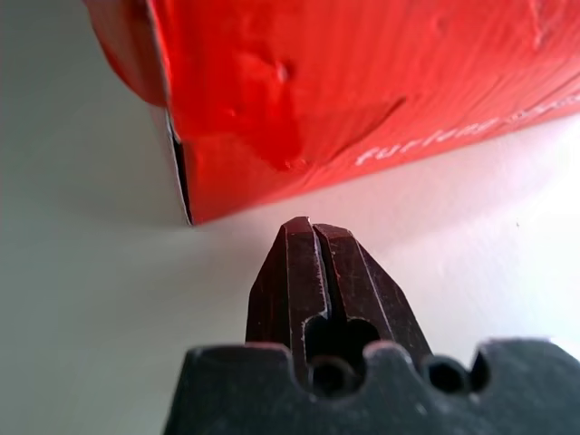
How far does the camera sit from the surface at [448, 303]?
130 mm, roughly.
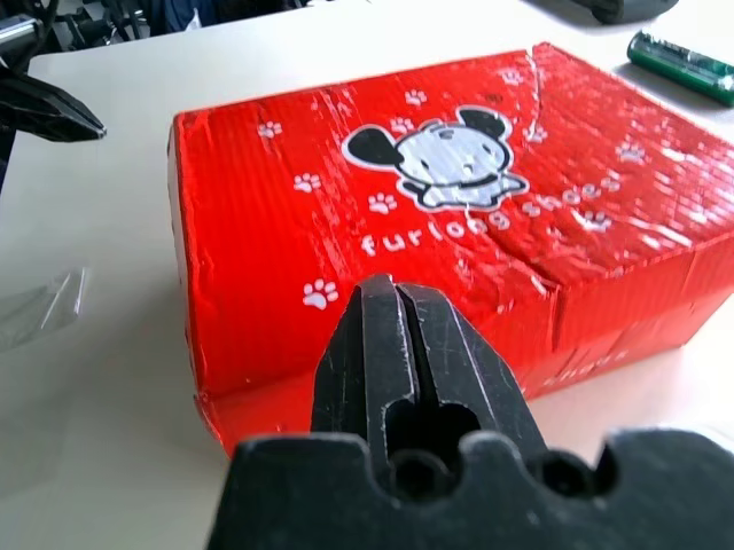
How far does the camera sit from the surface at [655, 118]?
197 mm, roughly.
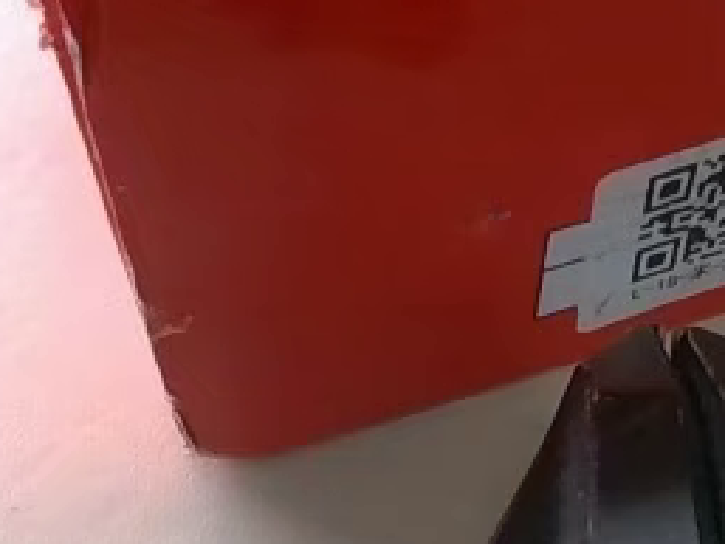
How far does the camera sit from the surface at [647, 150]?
97 mm, roughly.
